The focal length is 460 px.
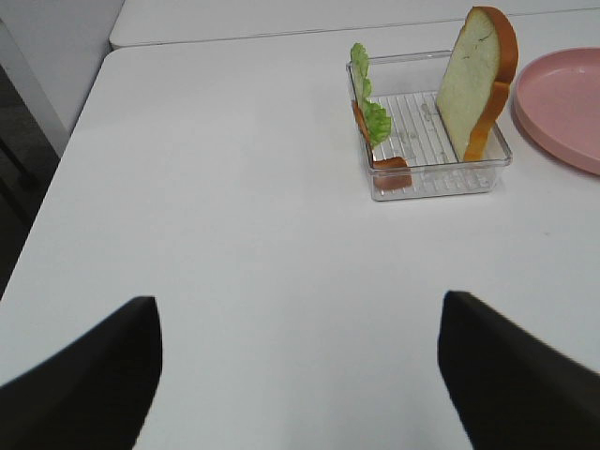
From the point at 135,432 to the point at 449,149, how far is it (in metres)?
0.47

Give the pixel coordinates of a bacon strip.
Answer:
[389, 169]

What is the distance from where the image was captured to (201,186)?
0.50 meters

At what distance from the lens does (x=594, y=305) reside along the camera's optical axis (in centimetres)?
38.3

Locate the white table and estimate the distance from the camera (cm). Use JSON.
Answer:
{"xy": [234, 187], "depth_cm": 49.5}

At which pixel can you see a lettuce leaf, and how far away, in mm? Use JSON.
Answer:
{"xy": [367, 94], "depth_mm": 473}

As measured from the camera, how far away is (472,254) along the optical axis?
1.386 ft

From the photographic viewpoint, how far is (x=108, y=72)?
0.65m

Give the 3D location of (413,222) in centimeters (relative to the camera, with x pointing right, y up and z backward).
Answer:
(11.2, -1.8, -45.0)

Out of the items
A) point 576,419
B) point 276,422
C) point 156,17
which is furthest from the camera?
point 156,17

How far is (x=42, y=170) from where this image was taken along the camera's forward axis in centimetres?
156.2

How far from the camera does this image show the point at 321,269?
1.379 feet

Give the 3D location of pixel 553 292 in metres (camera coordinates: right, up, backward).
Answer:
(0.215, -0.074, -0.393)

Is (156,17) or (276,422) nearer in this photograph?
(276,422)

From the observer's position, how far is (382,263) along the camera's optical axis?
42.1cm

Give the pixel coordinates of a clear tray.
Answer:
(432, 183)

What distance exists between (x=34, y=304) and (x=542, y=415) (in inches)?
17.32

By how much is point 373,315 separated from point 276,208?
149 mm

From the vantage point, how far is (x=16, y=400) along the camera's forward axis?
2.85 inches

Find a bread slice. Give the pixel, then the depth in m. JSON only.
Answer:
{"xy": [478, 80], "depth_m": 0.447}

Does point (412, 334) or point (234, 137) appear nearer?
point (412, 334)

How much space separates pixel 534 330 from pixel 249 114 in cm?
38.4
